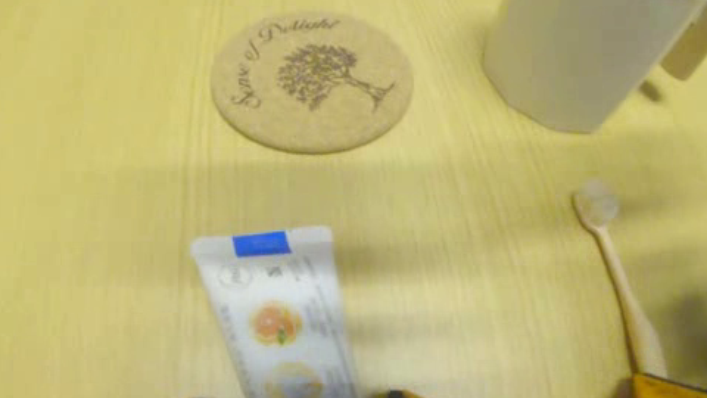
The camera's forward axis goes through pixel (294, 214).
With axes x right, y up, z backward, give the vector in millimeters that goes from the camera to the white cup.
(121, 88, -133)
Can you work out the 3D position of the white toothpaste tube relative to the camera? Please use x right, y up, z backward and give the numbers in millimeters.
(-10, -24, -174)
